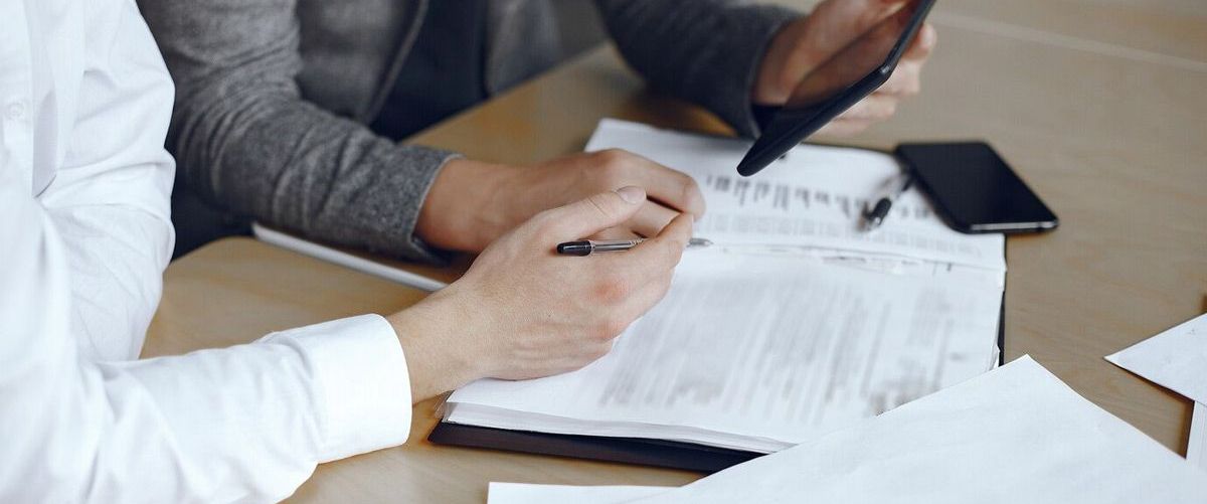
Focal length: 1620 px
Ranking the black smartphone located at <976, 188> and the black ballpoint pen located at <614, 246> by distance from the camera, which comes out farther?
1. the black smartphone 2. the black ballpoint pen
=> 1.
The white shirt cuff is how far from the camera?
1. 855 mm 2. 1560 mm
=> 1.
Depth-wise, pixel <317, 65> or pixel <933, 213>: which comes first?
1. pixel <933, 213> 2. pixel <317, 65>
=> 1.
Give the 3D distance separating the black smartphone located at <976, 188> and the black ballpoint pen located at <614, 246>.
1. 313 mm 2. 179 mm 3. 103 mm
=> 1.
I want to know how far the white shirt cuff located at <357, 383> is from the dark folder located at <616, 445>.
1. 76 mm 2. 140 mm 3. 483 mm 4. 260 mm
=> 2.
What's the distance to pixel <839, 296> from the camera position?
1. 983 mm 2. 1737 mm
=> 1.
